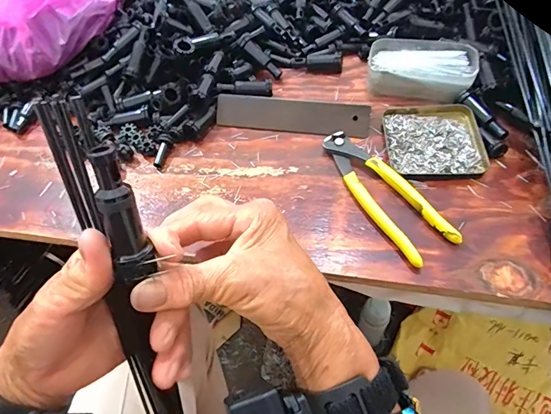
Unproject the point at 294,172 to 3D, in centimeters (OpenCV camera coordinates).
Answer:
(2.1, -3.7, 41.8)

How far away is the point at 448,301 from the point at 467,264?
0.07 metres

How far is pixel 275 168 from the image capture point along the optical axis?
0.42m

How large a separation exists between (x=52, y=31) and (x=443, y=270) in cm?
51.3

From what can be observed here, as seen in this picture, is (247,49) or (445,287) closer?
(445,287)

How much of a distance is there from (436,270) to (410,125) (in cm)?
17.1

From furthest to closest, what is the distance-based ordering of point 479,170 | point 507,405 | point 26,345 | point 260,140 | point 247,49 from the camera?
point 507,405 → point 247,49 → point 260,140 → point 479,170 → point 26,345

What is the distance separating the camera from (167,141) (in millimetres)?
446

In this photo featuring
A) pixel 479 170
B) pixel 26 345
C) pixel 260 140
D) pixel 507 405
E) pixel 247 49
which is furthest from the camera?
pixel 507 405

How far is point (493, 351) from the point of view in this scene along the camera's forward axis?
2.905 ft

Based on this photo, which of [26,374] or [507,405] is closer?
[26,374]

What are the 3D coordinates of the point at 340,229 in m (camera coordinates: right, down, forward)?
(0.062, 0.021, 0.373)

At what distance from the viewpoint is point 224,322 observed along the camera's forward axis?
103.7cm

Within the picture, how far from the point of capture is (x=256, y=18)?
20.79 inches

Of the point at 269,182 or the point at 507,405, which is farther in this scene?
the point at 507,405

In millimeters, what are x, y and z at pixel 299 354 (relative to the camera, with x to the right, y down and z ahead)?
(15, 91, 241)

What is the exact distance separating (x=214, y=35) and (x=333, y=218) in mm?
290

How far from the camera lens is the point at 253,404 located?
22.9 centimetres

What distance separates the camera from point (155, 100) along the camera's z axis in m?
0.47

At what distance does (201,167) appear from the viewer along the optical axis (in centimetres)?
43.2

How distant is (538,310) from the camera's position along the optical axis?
33.9 cm

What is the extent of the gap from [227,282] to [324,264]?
0.15 metres
